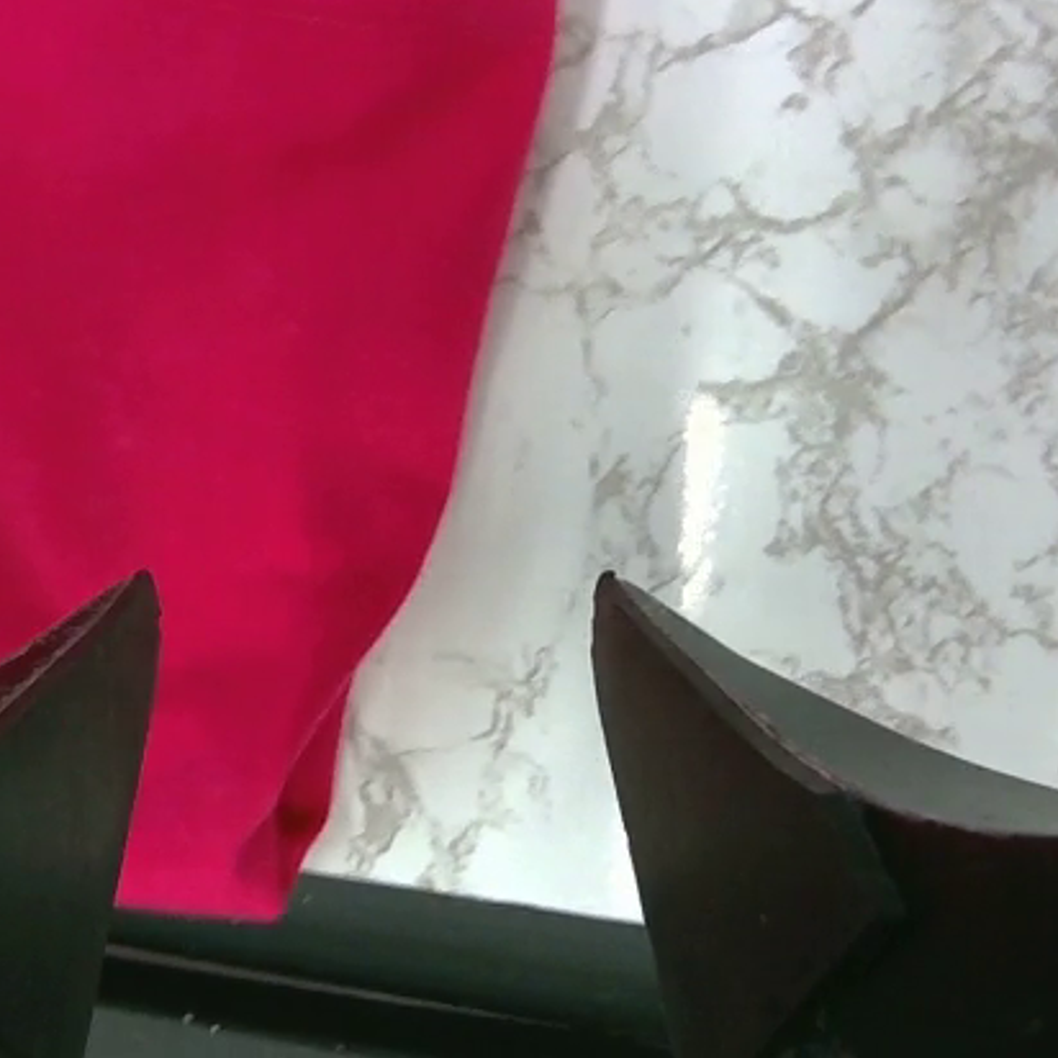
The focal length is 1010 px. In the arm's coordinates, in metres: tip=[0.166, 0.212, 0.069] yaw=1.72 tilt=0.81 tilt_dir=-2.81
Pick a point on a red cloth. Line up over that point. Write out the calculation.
Red cloth: at (39, 204)
Going straight down, the gripper lands at: (422, 549)
Gap right in the image ≈ -0.074 m
Gap up in the image ≈ 0.069 m
Image right, in the arm's axes = (cos(yaw), sin(yaw)) = (cos(1.72), sin(1.72)) = (-0.149, 0.989)
Image up, in the arm's axes = (-sin(yaw), cos(yaw)) = (-0.989, -0.149)
Move = gap right × image right + gap up × image up = -0.074 × (-0.149, 0.989) + 0.069 × (-0.989, -0.149) = (-0.057, -0.083) m
Goal = tip + move = (0.166, 0.212) + (-0.057, -0.083) = (0.109, 0.129) m
Length of the move = √((-0.057)² + (-0.083)²) = 0.101 m
Lined up before moving (within 0.02 m)? 0.101 ≥ 0.02, so no
